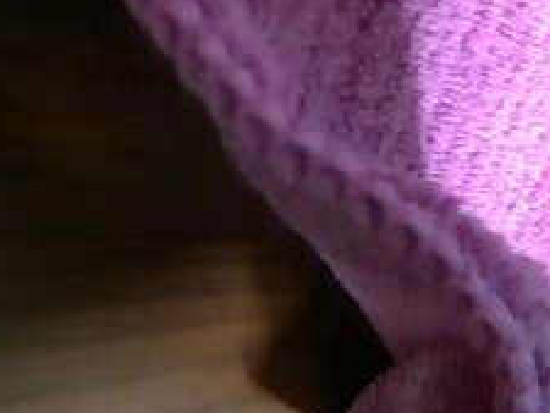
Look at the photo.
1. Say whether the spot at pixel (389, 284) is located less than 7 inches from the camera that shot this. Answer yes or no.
Yes.
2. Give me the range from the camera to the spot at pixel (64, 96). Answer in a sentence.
From where the picture was taken, the spot at pixel (64, 96) is about 3.0 inches away.
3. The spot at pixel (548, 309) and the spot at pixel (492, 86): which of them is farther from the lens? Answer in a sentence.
Measured from the camera, the farther of the spot at pixel (548, 309) and the spot at pixel (492, 86) is the spot at pixel (492, 86).
